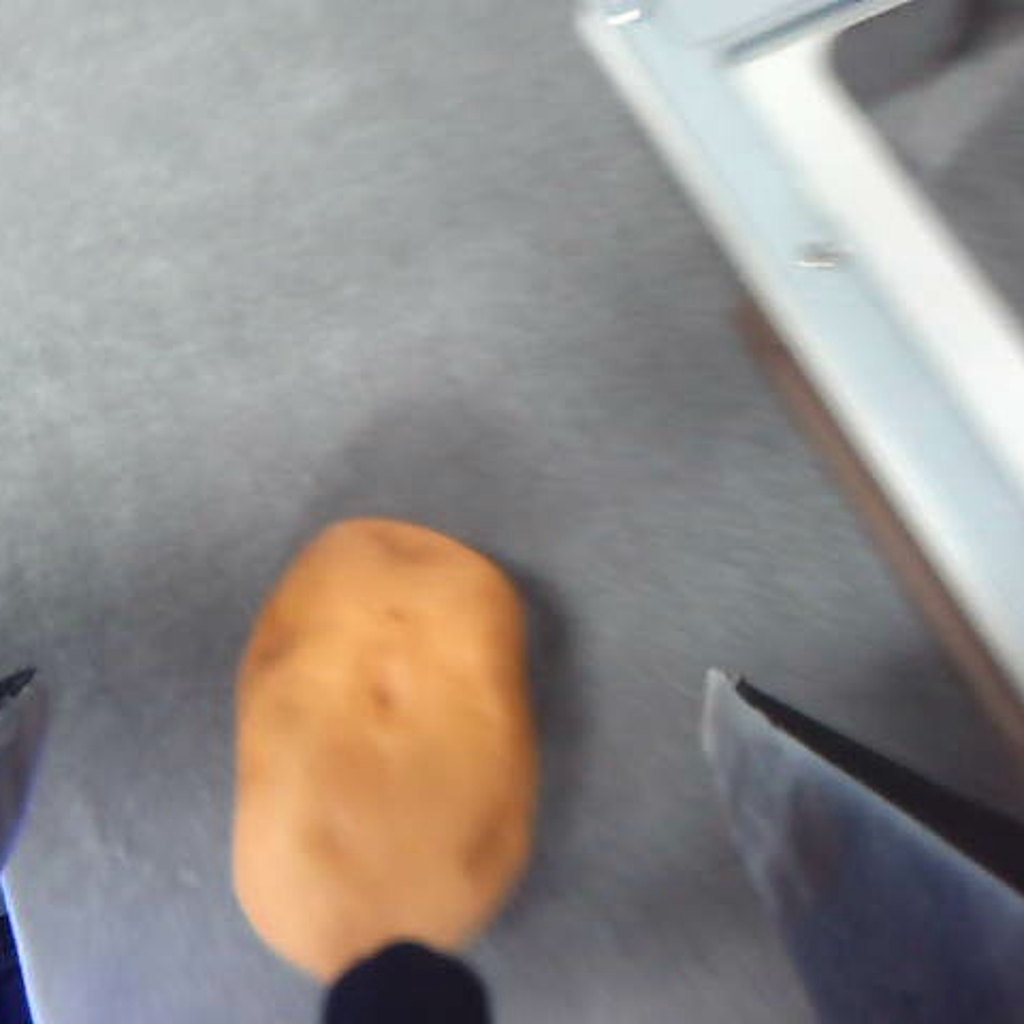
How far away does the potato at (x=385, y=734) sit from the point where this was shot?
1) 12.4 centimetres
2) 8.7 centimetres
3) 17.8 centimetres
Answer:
3)
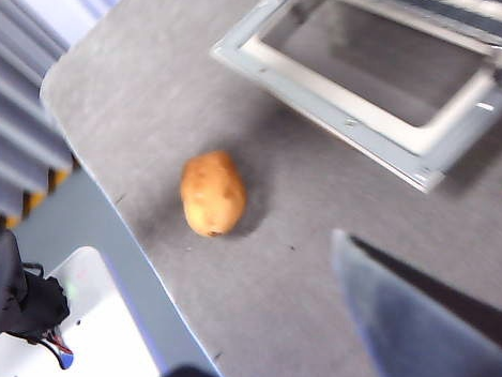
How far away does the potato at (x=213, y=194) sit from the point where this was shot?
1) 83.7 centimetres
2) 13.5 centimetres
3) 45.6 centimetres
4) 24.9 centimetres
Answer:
3)
